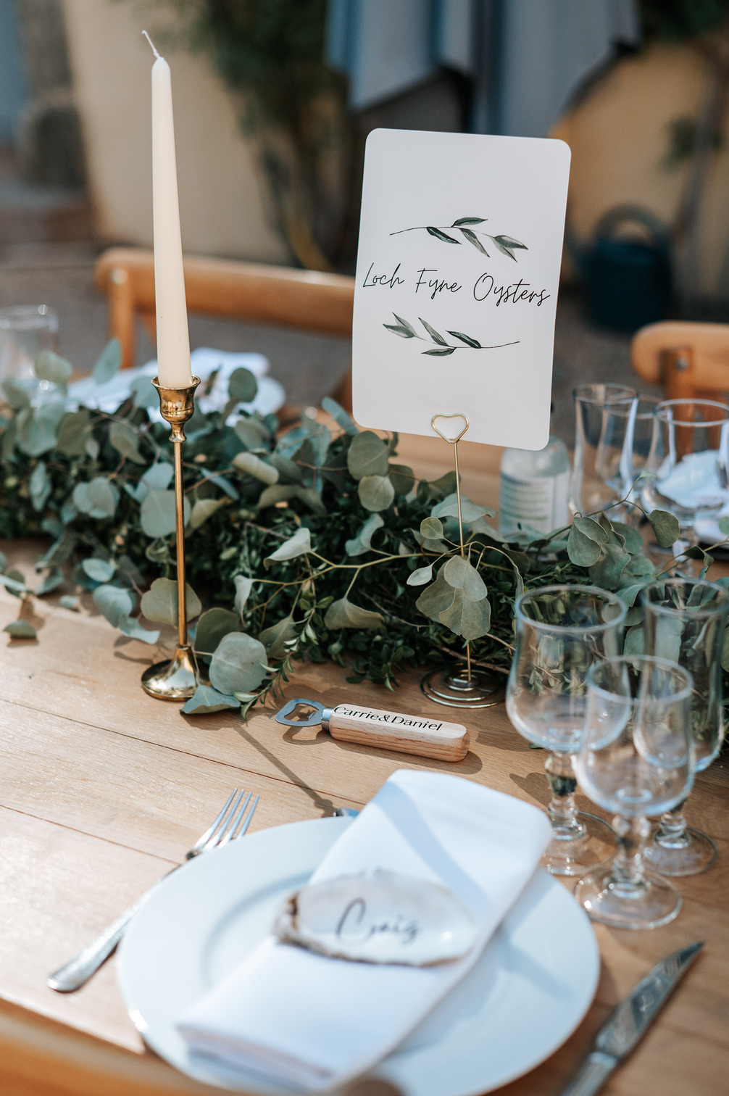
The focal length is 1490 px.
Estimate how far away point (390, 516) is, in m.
1.125
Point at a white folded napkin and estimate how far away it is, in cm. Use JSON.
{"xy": [202, 370], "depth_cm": 158.1}
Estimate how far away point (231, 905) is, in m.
0.822
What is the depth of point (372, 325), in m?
1.030
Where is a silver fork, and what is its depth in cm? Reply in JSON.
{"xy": [117, 928], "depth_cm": 83.2}
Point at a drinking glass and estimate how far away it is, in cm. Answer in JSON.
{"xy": [699, 653], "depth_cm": 85.6}
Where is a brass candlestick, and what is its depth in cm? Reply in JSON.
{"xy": [183, 655], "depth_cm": 106.7}
